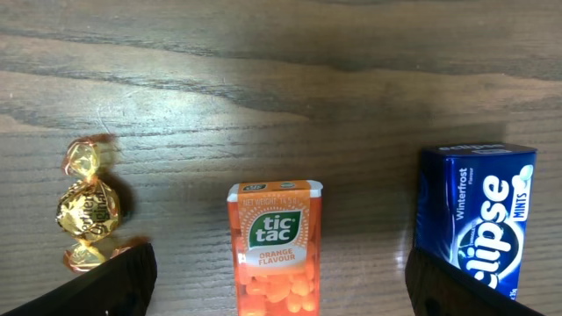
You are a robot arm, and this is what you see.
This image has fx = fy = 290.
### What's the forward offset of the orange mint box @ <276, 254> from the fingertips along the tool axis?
1.5 cm

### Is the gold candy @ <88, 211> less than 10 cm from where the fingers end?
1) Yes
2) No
1

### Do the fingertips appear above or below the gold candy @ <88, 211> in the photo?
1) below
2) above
1

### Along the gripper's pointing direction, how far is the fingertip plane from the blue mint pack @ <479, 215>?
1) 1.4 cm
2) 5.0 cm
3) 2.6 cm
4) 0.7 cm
3

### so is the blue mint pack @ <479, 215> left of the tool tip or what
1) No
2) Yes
1

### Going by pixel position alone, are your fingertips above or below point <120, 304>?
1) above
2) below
1

